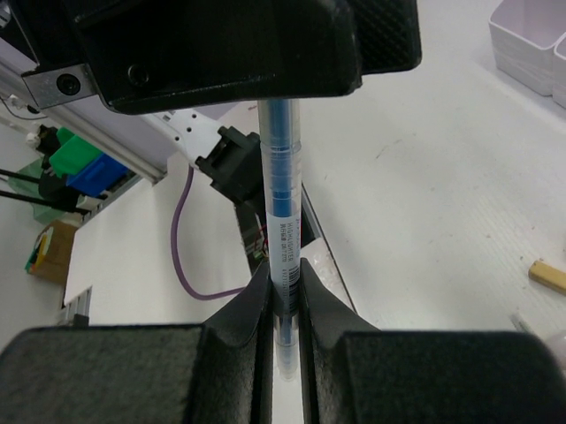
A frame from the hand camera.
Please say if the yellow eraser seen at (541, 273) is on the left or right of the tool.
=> Right.
